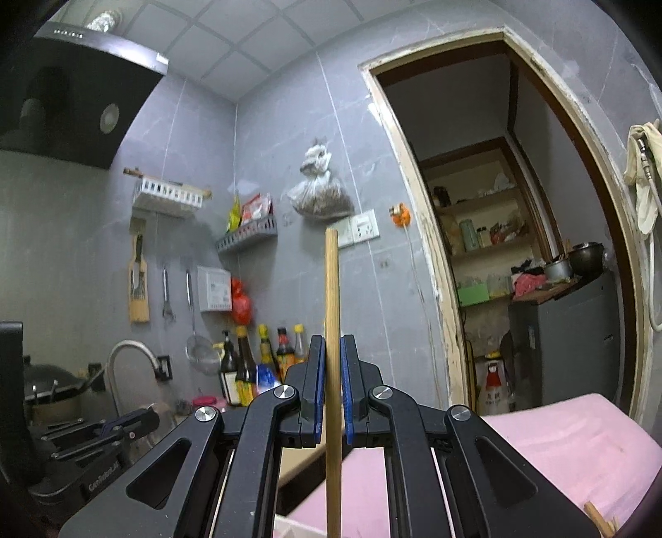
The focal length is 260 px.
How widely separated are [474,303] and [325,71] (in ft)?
5.512

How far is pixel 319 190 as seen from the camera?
75.8cm

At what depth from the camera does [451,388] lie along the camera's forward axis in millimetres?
616

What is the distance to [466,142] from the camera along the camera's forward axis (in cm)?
163.3

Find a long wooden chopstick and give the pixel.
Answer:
(332, 289)

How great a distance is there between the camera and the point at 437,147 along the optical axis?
1.752 m

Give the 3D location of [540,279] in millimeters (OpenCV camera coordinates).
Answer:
(1382, 19, 1237)

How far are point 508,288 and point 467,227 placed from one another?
1.875 ft

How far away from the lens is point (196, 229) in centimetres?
90.6

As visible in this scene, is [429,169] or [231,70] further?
[429,169]

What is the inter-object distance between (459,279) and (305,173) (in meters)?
1.531

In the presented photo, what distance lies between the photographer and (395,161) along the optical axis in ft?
2.417

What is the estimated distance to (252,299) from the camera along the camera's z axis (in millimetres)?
1008

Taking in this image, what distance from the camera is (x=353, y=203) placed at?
2.627 ft

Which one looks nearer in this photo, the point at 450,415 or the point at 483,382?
the point at 450,415

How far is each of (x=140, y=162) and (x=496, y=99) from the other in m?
2.233

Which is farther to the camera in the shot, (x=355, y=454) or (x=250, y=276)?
(x=250, y=276)

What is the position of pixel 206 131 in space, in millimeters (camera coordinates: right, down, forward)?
(-609, -727, 1020)
